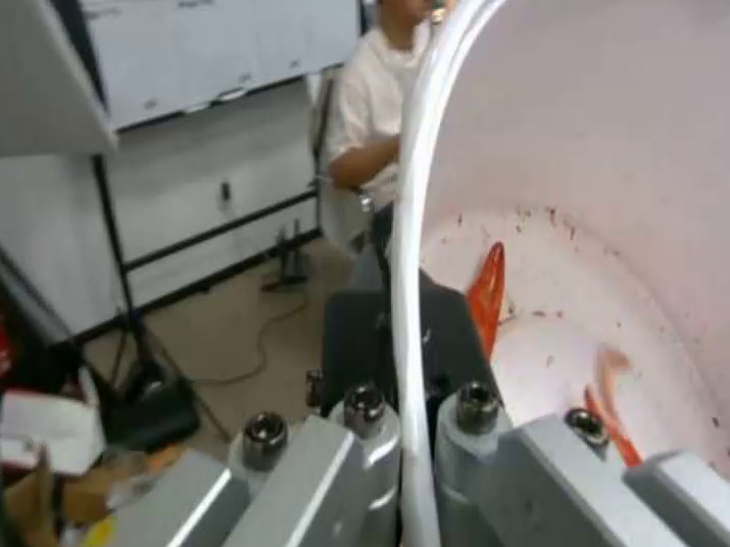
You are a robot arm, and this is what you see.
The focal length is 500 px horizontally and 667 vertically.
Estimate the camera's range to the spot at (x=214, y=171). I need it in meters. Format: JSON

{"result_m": 2.84}

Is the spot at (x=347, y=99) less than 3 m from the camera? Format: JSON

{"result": true}

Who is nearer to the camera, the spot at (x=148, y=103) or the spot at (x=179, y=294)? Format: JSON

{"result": "spot at (x=148, y=103)"}

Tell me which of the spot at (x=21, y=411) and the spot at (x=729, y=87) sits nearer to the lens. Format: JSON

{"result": "spot at (x=729, y=87)"}

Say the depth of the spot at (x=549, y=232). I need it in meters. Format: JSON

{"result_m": 0.23}

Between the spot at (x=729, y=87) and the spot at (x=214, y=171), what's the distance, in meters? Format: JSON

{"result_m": 2.85}

